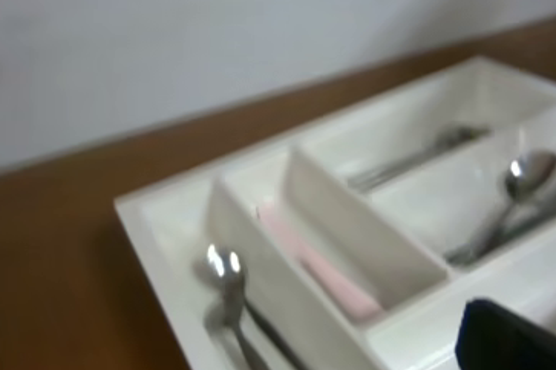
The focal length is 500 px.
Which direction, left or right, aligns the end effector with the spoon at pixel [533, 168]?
Right
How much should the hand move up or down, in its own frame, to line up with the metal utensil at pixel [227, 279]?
Down: 19.0 centimeters
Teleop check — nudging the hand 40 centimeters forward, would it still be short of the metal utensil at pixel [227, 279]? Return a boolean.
False
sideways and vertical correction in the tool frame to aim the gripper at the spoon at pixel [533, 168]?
Right: 26.6 centimeters, down: 12.9 centimeters
